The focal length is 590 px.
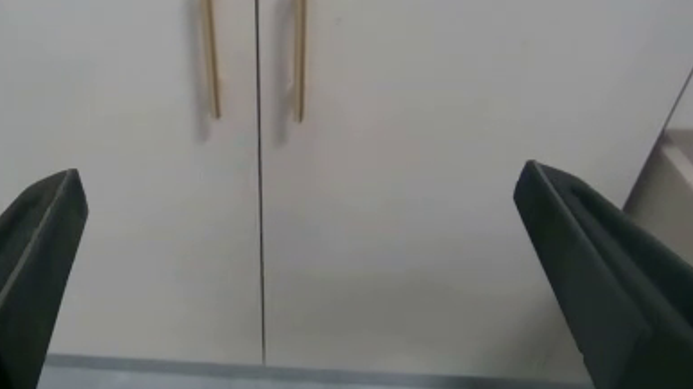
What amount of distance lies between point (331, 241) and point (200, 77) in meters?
0.272

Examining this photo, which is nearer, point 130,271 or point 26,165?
point 26,165

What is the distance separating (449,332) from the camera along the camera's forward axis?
878mm

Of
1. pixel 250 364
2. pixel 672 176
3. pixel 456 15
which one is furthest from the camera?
pixel 250 364

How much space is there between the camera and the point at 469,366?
940mm

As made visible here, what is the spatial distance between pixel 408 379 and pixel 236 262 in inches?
17.32

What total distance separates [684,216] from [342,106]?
364mm

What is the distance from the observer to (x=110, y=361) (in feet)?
3.181

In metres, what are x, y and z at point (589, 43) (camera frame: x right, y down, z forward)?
(0.224, -0.141, 0.587)

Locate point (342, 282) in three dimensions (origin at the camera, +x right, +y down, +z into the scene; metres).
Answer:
(-0.010, 0.119, 0.794)

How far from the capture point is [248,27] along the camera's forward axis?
55.0 centimetres

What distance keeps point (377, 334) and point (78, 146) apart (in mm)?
504

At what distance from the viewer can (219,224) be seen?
71.2cm

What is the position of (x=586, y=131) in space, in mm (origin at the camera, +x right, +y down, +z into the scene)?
(246, -65, 653)

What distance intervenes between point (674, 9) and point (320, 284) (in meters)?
0.490

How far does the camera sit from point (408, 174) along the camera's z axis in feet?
2.219

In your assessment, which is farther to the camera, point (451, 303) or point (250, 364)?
point (250, 364)

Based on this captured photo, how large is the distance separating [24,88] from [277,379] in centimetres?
66.1

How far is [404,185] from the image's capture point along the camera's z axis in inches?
27.09

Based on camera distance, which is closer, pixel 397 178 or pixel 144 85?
pixel 144 85

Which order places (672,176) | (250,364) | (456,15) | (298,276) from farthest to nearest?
(250,364), (298,276), (672,176), (456,15)

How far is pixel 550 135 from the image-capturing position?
0.654 meters

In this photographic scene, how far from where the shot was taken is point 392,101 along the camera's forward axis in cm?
61.2
